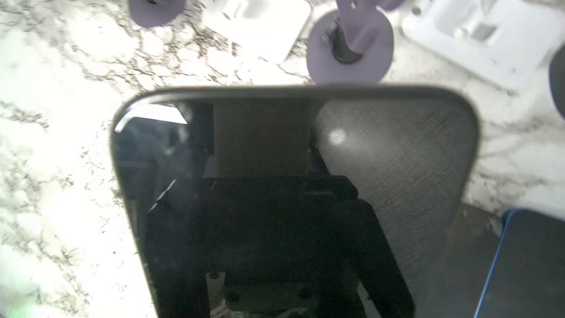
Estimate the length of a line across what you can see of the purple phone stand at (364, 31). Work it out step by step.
Real size ~ 7.3 cm
Opposite edges: (319, 20), (392, 39)
Size in the image = sqrt((392 - 319)**2 + (39 - 20)**2) = 75 px
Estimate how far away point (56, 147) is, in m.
0.30
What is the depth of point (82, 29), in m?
0.30
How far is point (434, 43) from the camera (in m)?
0.21
